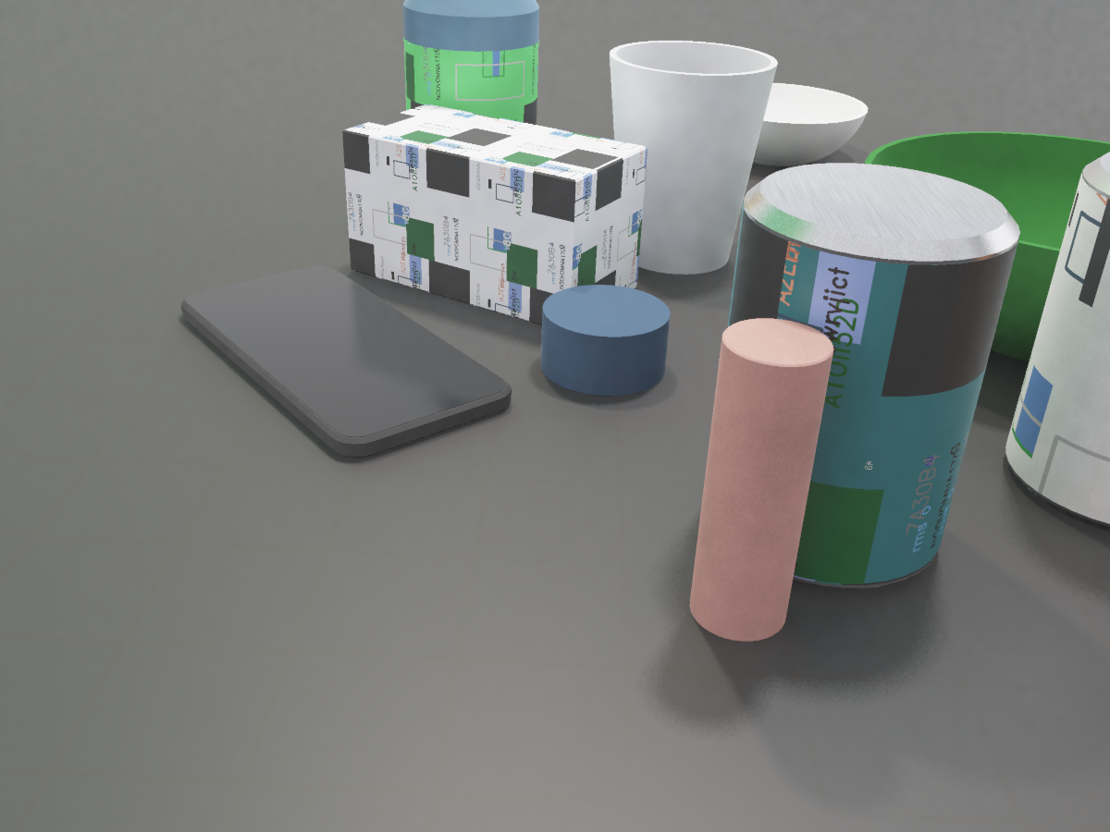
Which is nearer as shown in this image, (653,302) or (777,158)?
(653,302)

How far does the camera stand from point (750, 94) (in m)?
0.494

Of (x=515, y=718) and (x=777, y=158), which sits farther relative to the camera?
(x=777, y=158)

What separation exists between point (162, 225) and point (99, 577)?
305 millimetres

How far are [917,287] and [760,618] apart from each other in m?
0.098

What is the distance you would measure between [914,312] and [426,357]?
21.1cm

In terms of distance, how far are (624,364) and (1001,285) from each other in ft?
0.532

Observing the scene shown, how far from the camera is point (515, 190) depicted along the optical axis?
458 millimetres

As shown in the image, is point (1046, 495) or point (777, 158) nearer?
point (1046, 495)

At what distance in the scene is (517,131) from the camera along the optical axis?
50.2cm

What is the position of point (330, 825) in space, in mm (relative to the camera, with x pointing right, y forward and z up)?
(-50, 244, -92)

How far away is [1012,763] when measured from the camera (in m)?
0.267

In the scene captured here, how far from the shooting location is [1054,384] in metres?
0.352

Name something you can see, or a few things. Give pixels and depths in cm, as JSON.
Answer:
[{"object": "box", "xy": [491, 207], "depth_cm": 46.8}, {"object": "cap", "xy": [604, 339], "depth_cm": 41.3}]

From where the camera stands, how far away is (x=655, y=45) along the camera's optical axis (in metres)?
0.544

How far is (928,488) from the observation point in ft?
1.009

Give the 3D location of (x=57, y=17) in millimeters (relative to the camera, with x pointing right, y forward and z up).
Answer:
(-490, 1073, 394)

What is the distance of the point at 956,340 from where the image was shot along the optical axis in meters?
0.284
